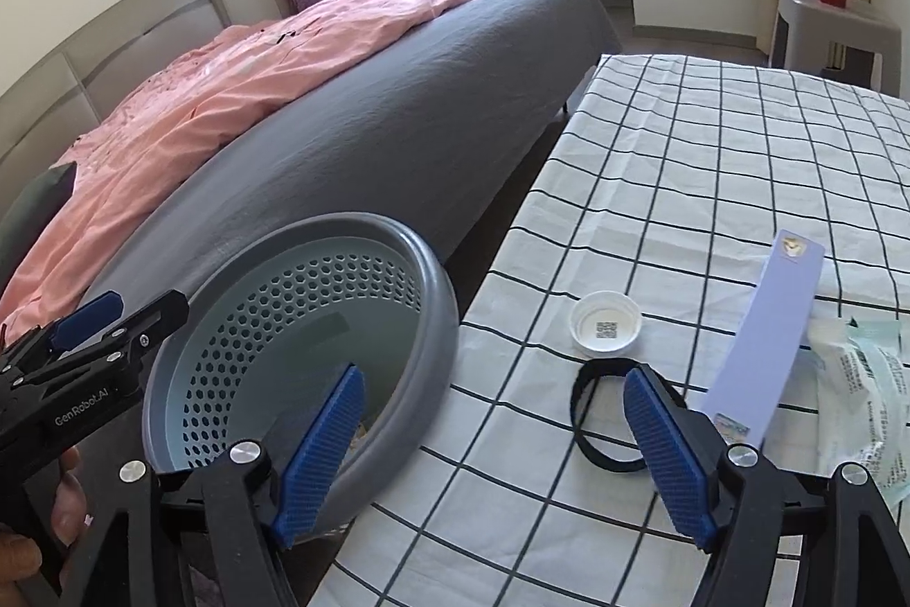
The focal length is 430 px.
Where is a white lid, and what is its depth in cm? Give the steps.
Pixel: (604, 321)
Edges: (569, 323), (641, 323)
Apparent size = 641 - 569 = 72 px
Actual size ≈ 4.0 cm
Distance = focal length * actual size / apparent size = 430 * 4.0 / 72 = 23.9 cm
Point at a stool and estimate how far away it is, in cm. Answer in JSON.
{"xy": [807, 23], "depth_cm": 59.2}
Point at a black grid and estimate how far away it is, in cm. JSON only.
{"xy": [507, 565], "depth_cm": 15.3}
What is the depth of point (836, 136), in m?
0.304
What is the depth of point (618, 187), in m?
0.309
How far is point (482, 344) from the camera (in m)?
0.238
